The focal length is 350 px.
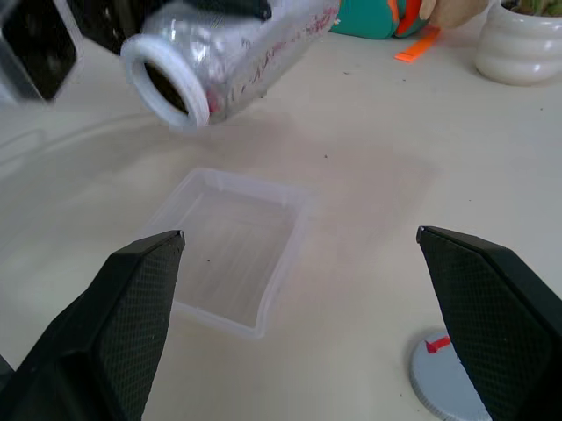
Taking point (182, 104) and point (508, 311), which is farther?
point (182, 104)

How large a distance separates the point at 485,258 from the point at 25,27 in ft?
0.61

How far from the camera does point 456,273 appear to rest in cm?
8.3

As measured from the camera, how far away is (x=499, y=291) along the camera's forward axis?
67 mm

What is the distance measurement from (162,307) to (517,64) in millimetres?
522

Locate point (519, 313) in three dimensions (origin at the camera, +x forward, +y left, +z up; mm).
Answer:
(62, -45, -19)

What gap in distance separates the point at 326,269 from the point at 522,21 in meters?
0.40

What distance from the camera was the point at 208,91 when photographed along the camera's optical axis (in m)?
0.14

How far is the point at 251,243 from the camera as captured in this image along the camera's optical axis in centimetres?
27.6

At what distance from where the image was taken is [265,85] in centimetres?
17.8

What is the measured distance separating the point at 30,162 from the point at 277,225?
277 millimetres

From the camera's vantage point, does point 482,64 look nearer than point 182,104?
No

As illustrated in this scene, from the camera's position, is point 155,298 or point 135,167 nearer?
point 155,298

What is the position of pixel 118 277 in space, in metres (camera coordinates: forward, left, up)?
(0.069, 0.031, -0.014)

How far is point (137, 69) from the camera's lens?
0.14 m

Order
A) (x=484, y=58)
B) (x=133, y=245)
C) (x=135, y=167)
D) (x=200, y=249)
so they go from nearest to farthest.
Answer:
(x=133, y=245) → (x=200, y=249) → (x=135, y=167) → (x=484, y=58)

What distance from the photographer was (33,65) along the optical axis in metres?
0.15

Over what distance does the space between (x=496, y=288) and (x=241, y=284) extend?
19.6 centimetres

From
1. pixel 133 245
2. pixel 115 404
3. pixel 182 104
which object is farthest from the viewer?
pixel 182 104

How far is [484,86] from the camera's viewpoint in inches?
17.44

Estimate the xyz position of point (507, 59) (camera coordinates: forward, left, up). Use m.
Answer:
(0.429, -0.296, 0.188)

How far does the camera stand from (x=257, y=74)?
0.538ft

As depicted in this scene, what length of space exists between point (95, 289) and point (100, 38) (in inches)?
6.17
